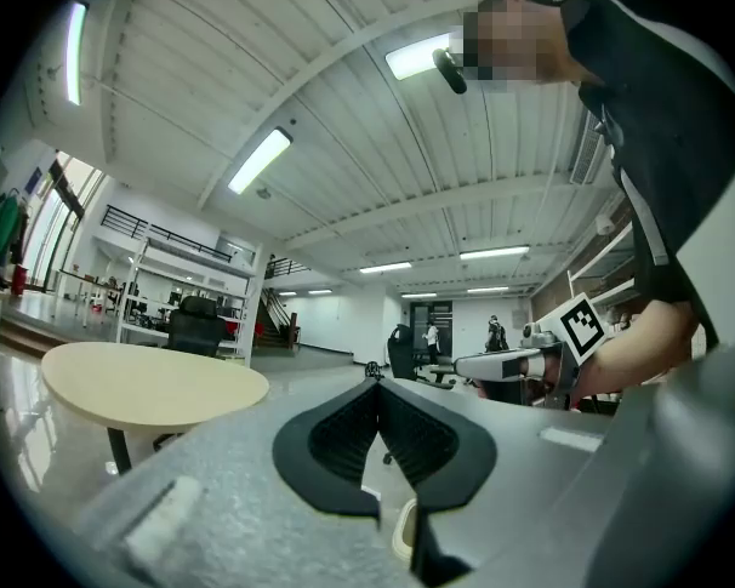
What depth would a depth sensor at the camera report for pixel (358,318)? In meters, please. No need to be exact. Number only.
5.6
Which is the more faraway one, pixel (326,188) or pixel (472,186)?
pixel (326,188)
Please tell me the depth of pixel (434,263) as seen from the camera. In meters, please. No need to be exact. Number only.
4.1
I'm trying to figure out if pixel (467,287) or pixel (370,173) is closer to the camera. Which?
pixel (370,173)
depth from camera for pixel (411,246)
In meters, please. No need to be exact. Number only.
3.7
Estimate the real-world distance between pixel (434,263) and pixel (472,186). In meters, please. No need to be exact. Number only.
2.4
